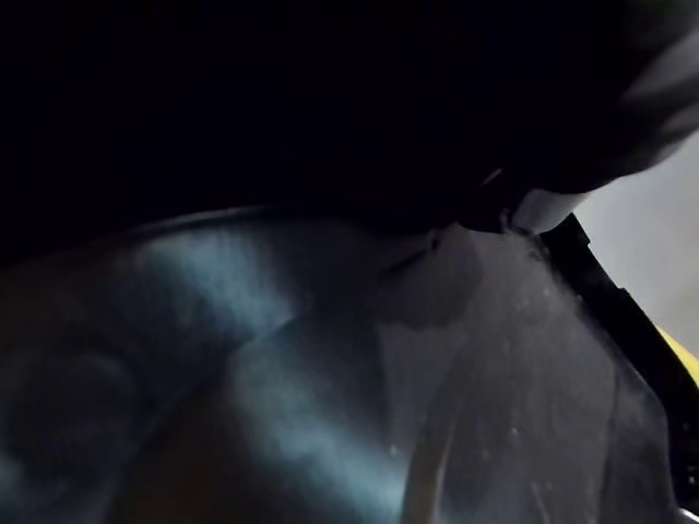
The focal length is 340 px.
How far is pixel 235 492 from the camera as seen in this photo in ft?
0.202

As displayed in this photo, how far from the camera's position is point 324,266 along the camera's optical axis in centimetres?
8.8

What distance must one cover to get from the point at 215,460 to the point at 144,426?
14mm

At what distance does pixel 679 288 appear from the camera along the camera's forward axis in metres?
0.548

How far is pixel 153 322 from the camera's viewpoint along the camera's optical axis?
68 millimetres

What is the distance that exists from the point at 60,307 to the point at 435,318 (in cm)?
9.4

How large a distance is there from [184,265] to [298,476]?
1.93 inches

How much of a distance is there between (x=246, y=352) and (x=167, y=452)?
0.023 m

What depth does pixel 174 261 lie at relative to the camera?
0.071m

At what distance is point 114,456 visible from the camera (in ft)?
0.187

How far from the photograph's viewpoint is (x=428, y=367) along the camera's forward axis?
10.4cm

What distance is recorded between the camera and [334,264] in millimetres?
89

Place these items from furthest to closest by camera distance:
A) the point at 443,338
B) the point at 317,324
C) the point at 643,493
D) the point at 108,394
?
the point at 643,493
the point at 443,338
the point at 317,324
the point at 108,394

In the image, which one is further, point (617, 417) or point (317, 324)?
point (617, 417)

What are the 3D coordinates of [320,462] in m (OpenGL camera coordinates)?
(-0.008, -0.038, -0.072)

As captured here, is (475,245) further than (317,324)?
Yes

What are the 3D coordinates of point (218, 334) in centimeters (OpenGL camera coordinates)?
(-3.0, -1.2, -7.4)

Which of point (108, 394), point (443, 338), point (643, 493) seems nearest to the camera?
point (108, 394)

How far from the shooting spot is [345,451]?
0.252 feet

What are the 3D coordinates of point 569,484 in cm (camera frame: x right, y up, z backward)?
(7.6, -7.3, -12.2)

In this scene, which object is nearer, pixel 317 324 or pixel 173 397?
pixel 173 397

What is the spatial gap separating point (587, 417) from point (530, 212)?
10.5 cm

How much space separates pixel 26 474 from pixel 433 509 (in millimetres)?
81
